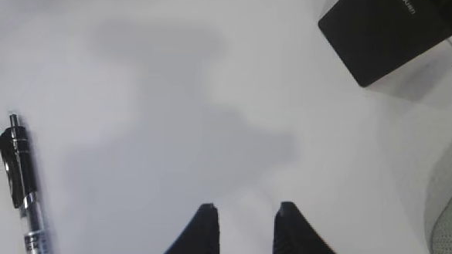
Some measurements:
Operator: Looking down the gripper's axis, how far ahead of the tips is the pen holder seen at (383, 23)? Round it.
Robot: 20 centimetres.
Operator: Align with the pen holder seen at (383, 23): left or right?
Robot: Right.
Operator: How far should the hand move laterally to line up with the slim black pen? Round it.
Robot: 14 centimetres left.
Operator: Using the camera on the wrist, should the hand be nudged up or down to point right at the pen holder seen at (383, 23)?
Robot: Up.
